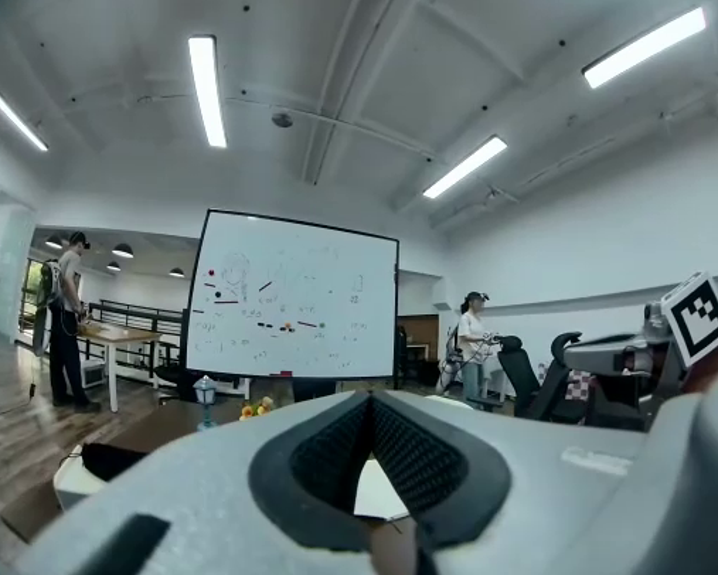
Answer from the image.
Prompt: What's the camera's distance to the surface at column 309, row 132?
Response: Roughly 249.2 cm from the viewpoint.

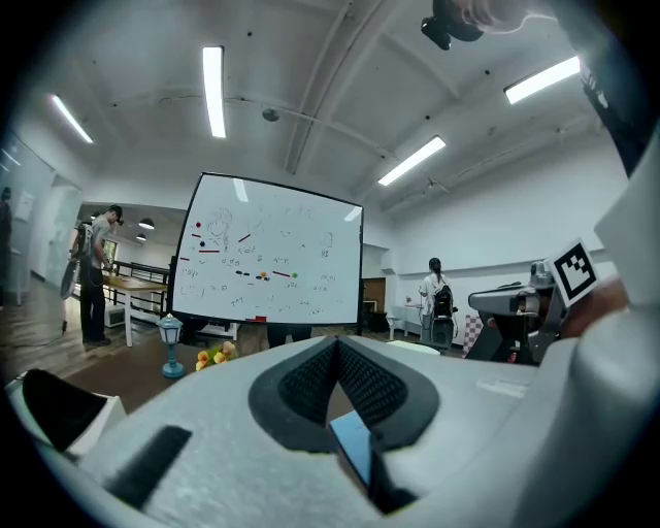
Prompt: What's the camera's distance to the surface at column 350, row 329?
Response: Roughly 377.2 cm from the viewpoint.

